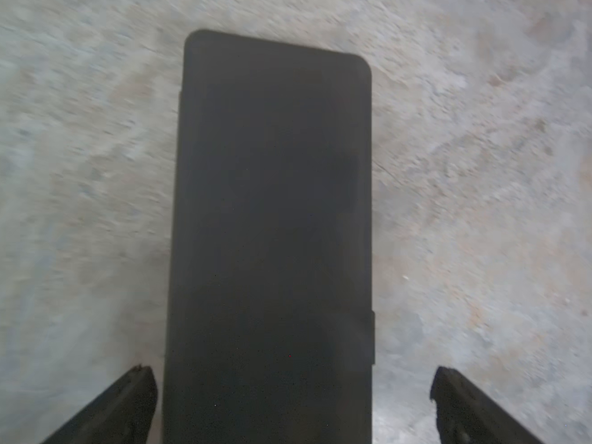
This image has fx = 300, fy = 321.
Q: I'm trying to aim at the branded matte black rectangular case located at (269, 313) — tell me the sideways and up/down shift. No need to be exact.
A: 1 cm to the left, then 1 cm up
